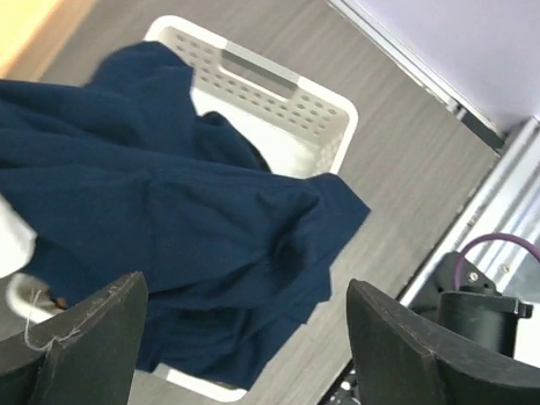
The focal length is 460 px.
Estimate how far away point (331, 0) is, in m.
0.557
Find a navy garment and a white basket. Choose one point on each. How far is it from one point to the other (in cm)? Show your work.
Navy garment: pixel (126, 182), depth ≈ 27.2 cm
White basket: pixel (301, 124), depth ≈ 48.4 cm
Offset in the image plane ≈ 15.5 cm
Depth offset = 48.4 - 27.2 = 21.2 cm
Distance = √(offset in the image plane² + depth offset²) = √(15.5² + 21.2²) = 26.3 cm
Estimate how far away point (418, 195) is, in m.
0.521
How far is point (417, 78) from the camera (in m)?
0.565
